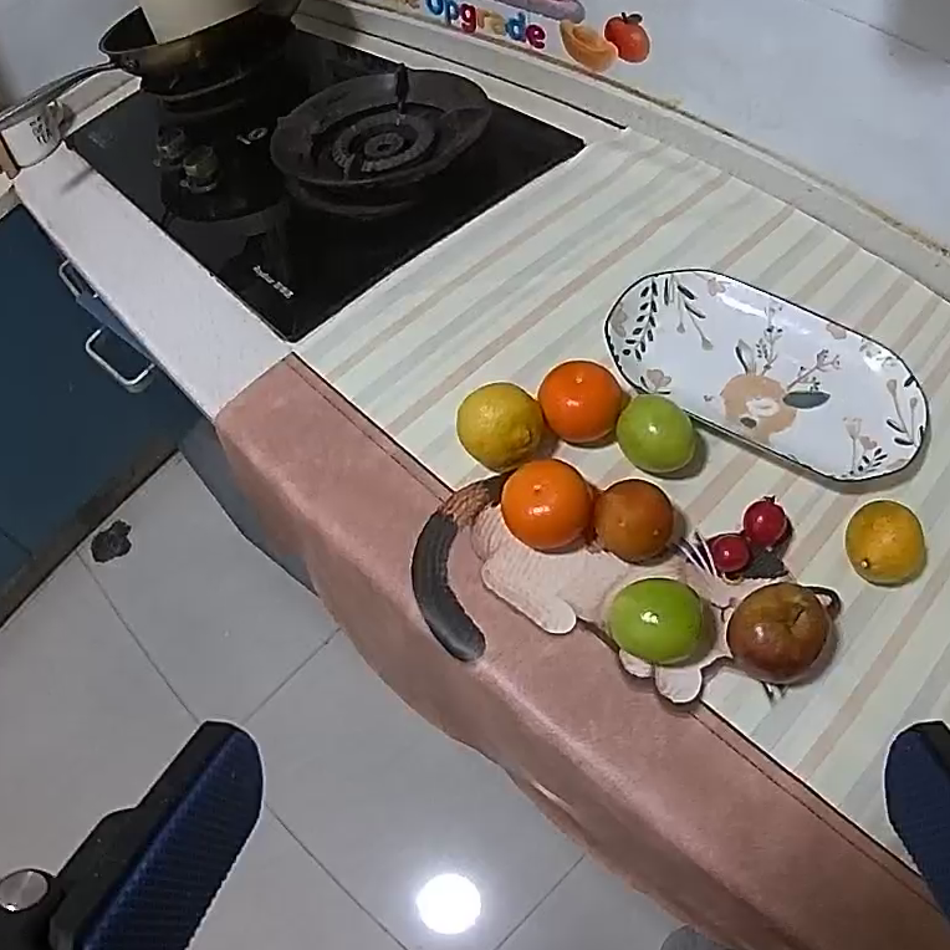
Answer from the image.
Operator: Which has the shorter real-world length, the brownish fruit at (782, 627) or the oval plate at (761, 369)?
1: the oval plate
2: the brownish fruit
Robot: 2
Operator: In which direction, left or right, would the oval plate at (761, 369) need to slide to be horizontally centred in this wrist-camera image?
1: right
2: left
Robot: 2
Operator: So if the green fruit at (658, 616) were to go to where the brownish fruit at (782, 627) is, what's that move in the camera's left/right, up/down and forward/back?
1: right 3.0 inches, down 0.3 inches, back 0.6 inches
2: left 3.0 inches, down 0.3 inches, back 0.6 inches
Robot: 1
